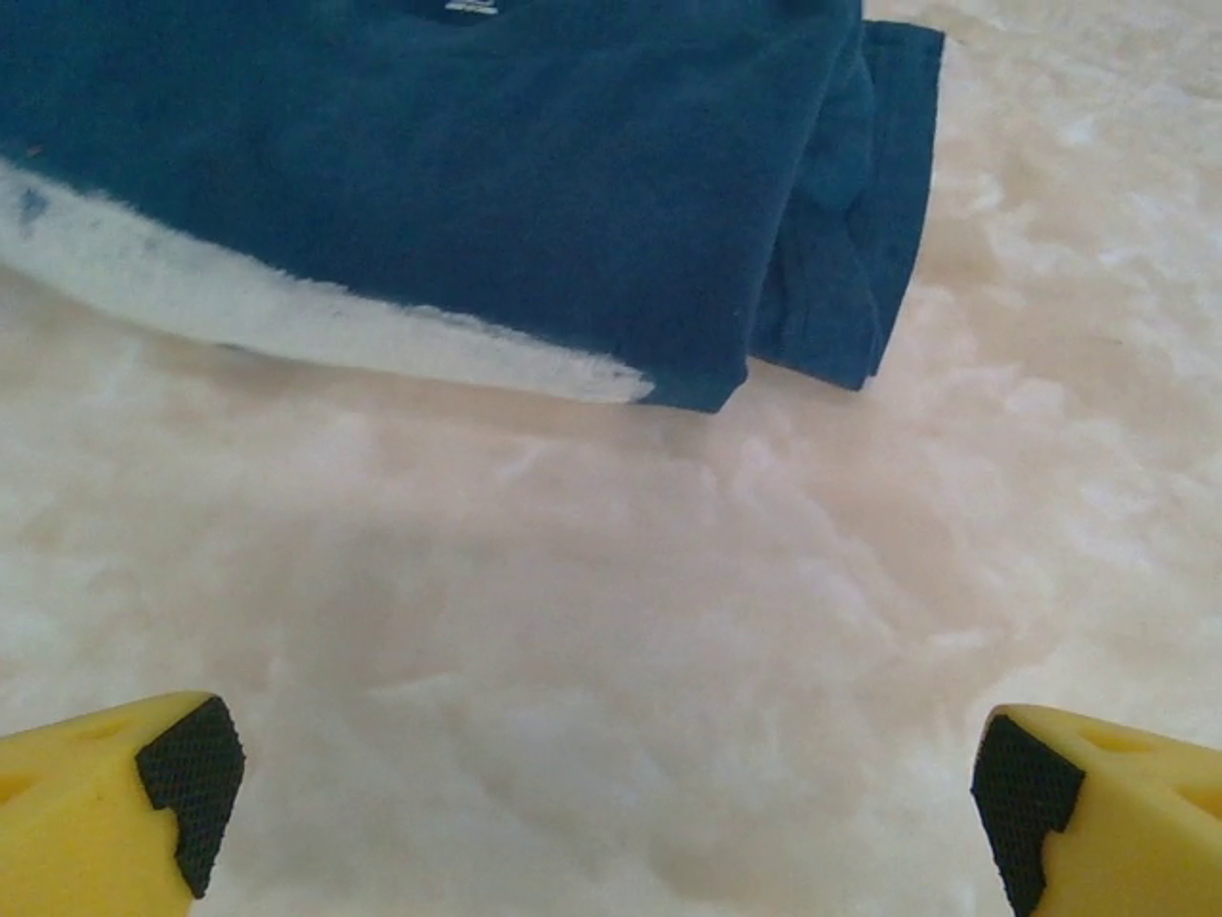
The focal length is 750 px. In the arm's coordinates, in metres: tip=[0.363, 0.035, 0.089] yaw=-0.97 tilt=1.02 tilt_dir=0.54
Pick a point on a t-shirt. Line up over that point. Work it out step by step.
T-shirt: pixel (478, 172)
Going straight down, the gripper lands at: (568, 816)
Error right in the picture ≈ -0.032 m
Error up in the picture ≈ 0.148 m
Picture right, in the arm's axes = (cos(yaw), sin(yaw)) = (cos(-0.97), sin(-0.97)) = (0.565, -0.825)
Picture up, in the arm's axes = (-sin(yaw), cos(yaw)) = (0.825, 0.565)
Move = error right × picture right + error up × picture up = -0.032 × (0.565, -0.825) + 0.148 × (0.825, 0.565) = (0.104, 0.110) m
New position = tip + move = (0.363, 0.035) + (0.104, 0.110) = (0.467, 0.145) m
Length of the move = √(0.104² + 0.110²) = 0.151 m
Lined up to begin with (within 0.02 m)? 0.151 ≥ 0.02, so no
